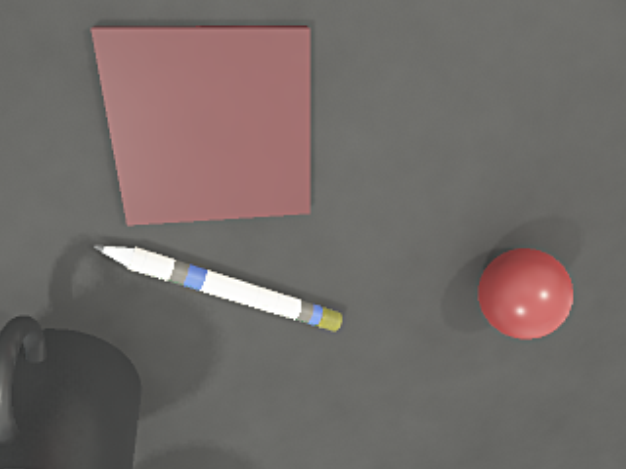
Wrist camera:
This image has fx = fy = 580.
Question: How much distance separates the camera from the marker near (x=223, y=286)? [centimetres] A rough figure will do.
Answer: Approximately 31 centimetres

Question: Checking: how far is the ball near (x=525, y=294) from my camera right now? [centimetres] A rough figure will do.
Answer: Approximately 31 centimetres

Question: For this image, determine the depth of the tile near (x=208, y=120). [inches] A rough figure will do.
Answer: Approximately 11 inches

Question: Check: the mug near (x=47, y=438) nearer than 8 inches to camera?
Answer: No

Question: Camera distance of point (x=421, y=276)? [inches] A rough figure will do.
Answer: Approximately 14 inches

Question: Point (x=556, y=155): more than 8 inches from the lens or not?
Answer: Yes

